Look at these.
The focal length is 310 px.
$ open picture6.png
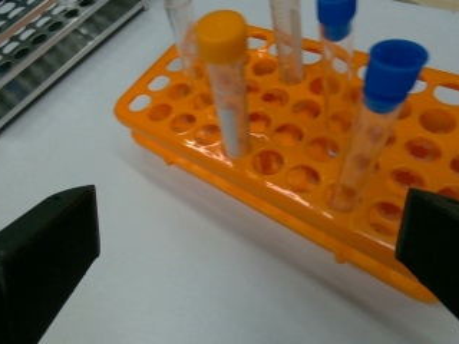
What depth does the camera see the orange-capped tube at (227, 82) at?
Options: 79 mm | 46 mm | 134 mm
134 mm
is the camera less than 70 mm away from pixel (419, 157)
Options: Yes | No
No
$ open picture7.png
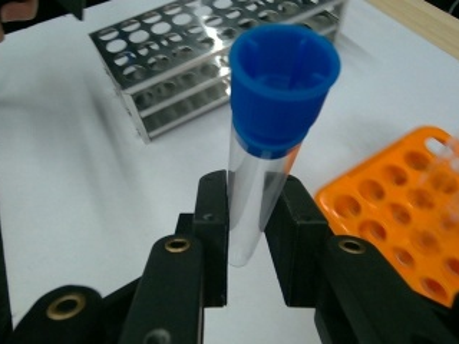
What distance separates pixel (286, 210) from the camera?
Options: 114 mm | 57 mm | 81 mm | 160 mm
81 mm
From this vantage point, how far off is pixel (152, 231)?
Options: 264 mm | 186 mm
264 mm
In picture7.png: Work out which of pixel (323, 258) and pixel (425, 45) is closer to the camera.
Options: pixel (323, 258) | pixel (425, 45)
pixel (323, 258)
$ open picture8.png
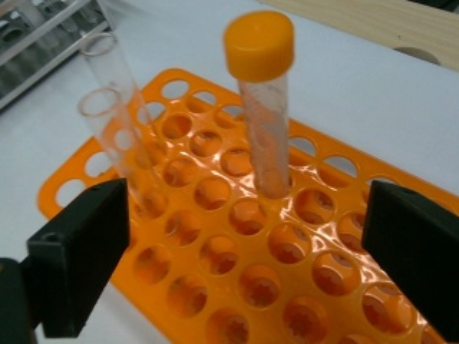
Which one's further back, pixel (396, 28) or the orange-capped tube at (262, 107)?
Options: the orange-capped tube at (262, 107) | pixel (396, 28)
pixel (396, 28)
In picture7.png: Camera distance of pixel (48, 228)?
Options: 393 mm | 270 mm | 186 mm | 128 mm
270 mm
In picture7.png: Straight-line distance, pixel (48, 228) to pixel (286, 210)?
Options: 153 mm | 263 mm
263 mm
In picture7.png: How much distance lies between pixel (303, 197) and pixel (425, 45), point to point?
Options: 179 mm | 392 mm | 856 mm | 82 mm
392 mm
